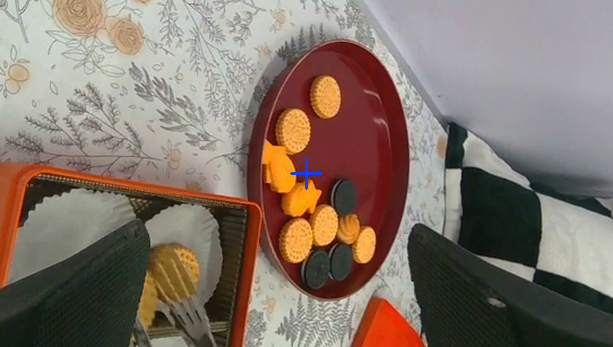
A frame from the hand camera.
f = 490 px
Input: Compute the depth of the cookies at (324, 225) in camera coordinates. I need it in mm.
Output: 563 mm.
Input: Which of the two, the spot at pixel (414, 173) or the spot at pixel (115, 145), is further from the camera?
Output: The spot at pixel (414, 173).
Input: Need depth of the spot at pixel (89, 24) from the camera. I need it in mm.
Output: 347 mm.
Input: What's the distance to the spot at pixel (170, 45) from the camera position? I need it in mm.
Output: 403 mm.
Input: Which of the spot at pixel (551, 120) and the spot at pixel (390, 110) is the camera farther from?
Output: The spot at pixel (551, 120).
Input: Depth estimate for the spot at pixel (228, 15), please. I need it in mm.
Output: 450 mm.
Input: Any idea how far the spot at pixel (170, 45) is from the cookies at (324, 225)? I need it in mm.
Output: 268 mm.
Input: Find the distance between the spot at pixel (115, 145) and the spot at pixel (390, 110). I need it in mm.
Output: 394 mm.
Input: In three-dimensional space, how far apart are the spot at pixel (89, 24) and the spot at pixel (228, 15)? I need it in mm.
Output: 140 mm.
